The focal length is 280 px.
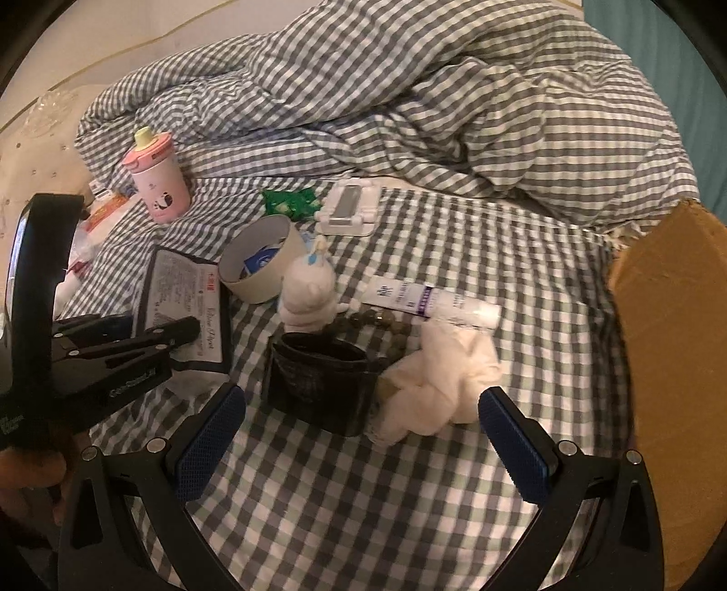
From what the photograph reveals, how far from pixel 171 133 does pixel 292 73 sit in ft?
0.930

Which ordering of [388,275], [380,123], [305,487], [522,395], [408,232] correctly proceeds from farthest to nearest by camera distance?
[380,123], [408,232], [388,275], [522,395], [305,487]

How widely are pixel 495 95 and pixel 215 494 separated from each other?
17.05 inches

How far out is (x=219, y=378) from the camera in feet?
0.605

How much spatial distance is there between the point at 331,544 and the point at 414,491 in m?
0.062

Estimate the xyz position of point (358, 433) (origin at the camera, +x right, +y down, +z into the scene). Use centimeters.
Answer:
(-0.3, 7.7, 15.6)

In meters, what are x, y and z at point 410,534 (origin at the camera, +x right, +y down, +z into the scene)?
(0.028, 0.138, 0.125)

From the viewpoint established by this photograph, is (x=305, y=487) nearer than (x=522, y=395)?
Yes

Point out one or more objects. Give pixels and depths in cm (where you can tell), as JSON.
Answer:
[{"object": "dark pouch", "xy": [323, 382], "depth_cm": 15.3}, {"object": "white tube", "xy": [432, 300], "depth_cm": 21.9}, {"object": "crumpled white tissue", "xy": [441, 378], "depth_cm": 15.0}, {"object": "cardboard box", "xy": [673, 341]}, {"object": "white holder", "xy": [348, 205], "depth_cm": 29.9}, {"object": "green wrapper", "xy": [291, 200], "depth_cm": 30.0}]

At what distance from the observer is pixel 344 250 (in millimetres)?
272

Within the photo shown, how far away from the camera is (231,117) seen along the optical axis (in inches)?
12.18

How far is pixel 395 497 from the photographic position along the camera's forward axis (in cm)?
14.1

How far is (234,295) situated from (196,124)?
332 mm

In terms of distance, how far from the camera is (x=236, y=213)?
33.2 centimetres

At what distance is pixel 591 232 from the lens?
9.58 inches

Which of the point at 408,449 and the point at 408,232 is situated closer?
the point at 408,449

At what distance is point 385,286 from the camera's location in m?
0.242

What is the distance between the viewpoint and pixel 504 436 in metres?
0.083
